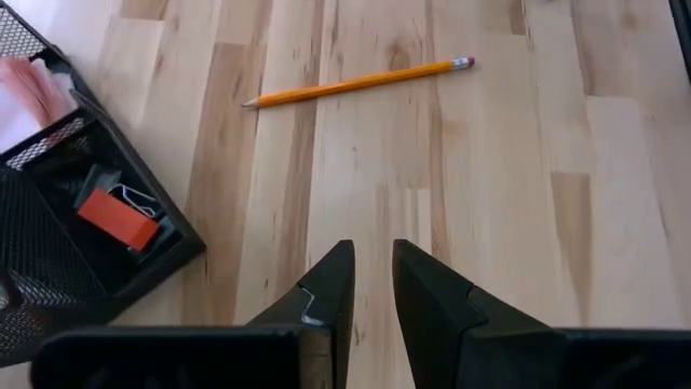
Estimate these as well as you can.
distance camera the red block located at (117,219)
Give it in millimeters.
Somewhere near 224 mm.
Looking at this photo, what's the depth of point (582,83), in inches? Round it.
That's 12 in.
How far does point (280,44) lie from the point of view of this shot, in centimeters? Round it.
29 cm or so.
